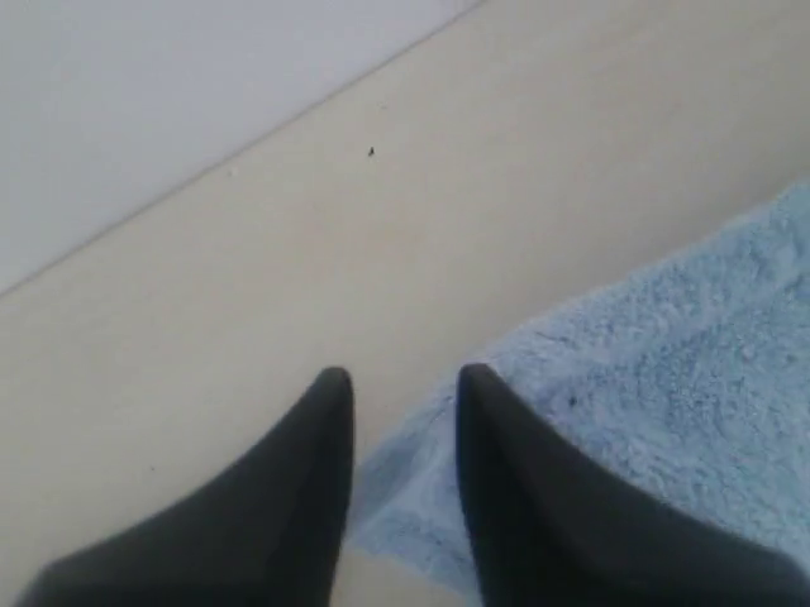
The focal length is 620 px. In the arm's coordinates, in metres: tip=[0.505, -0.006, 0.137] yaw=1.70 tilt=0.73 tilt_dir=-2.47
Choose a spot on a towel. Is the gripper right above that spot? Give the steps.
Towel: at (660, 381)
Where the gripper would land: (566, 439)
Offset right in the picture ~ 0.037 m
Offset up in the picture ~ 0.022 m
Picture right, in the arm's axes = (cos(yaw), sin(yaw)) = (cos(1.70), sin(1.70)) = (-0.129, 0.992)
Picture up, in the arm's axes = (-sin(yaw), cos(yaw)) = (-0.992, -0.129)
Move = offset right * picture right + offset up * picture up = 0.037 * (-0.129, 0.992) + 0.022 * (-0.992, -0.129) = (-0.027, 0.034) m
Goal = tip + move = (0.505, -0.006) + (-0.027, 0.034) = (0.478, 0.028) m
Distance to move = sqrt((-0.027)**2 + 0.034**2) = 0.043 m
Lined up (within 0.02 m)? 0.043 >= 0.02, so no
